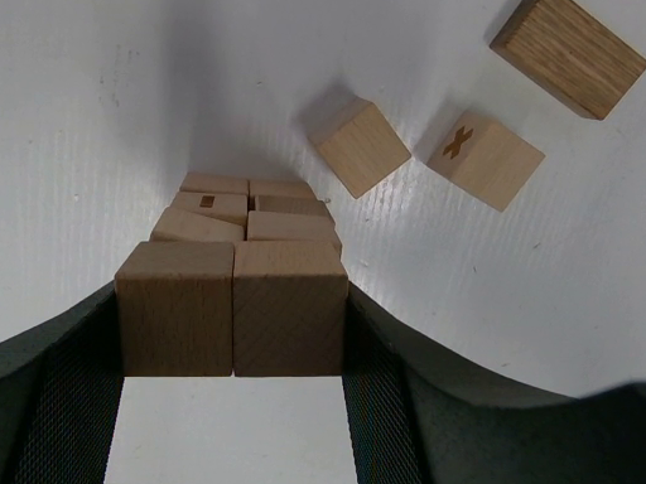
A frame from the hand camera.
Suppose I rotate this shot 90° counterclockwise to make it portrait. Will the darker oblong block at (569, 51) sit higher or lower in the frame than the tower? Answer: higher
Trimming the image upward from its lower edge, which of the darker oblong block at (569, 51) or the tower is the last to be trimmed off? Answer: the darker oblong block
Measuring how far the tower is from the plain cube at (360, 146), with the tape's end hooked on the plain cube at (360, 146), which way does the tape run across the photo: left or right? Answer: left
